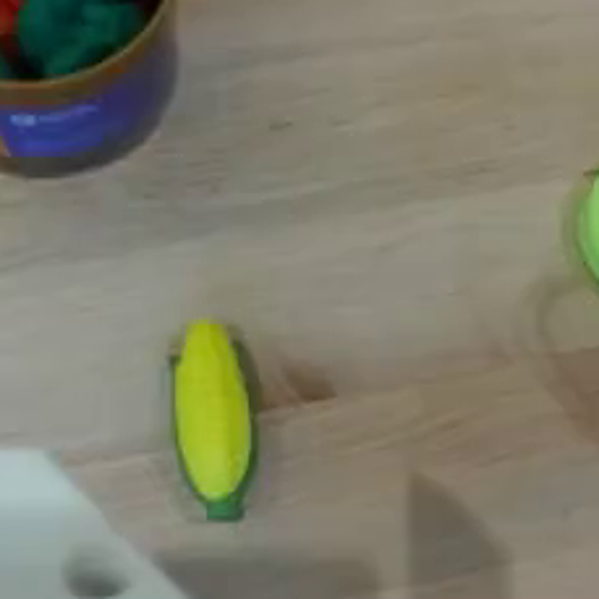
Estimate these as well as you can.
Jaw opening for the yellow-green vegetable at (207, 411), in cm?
3.8 cm
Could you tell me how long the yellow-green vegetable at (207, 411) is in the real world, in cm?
8.8 cm
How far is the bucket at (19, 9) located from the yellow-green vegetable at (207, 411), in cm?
20.1 cm
